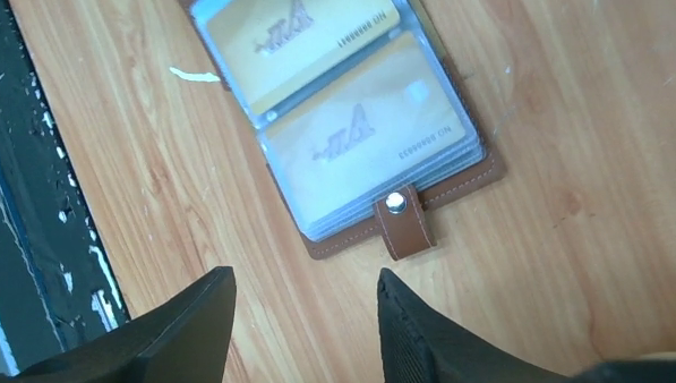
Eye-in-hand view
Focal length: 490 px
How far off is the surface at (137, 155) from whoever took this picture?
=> approx. 28.9 centimeters
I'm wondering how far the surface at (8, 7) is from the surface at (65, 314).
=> approx. 20.8 centimeters
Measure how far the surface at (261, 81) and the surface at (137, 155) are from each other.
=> approx. 10.1 centimeters
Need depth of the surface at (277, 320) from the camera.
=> approx. 26.5 centimeters
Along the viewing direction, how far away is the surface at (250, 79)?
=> approx. 24.3 centimeters
